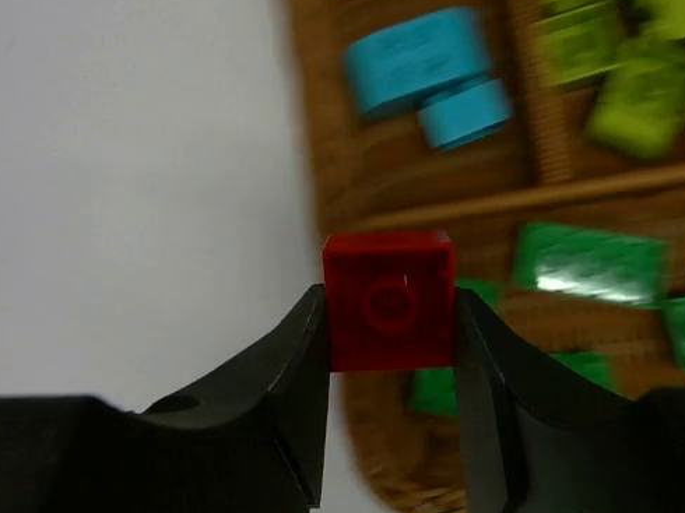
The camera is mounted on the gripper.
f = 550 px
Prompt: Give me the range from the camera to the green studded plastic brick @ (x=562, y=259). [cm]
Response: 25.9

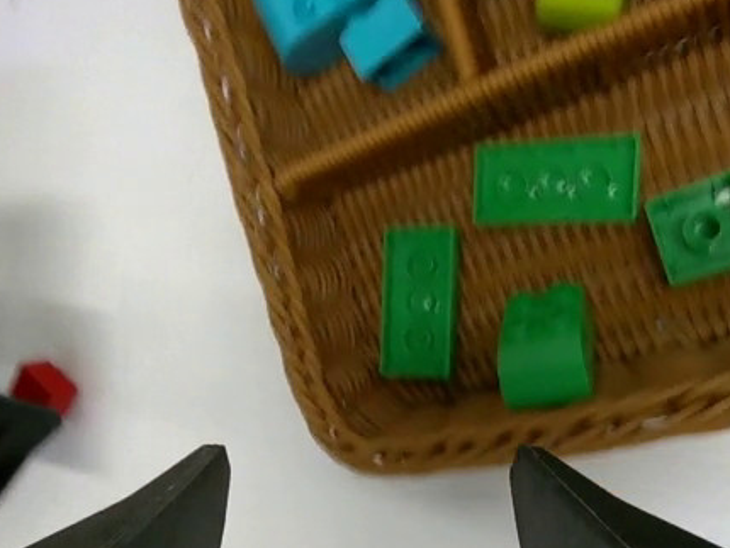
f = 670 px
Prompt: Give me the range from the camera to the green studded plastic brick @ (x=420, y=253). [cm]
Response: 28.5

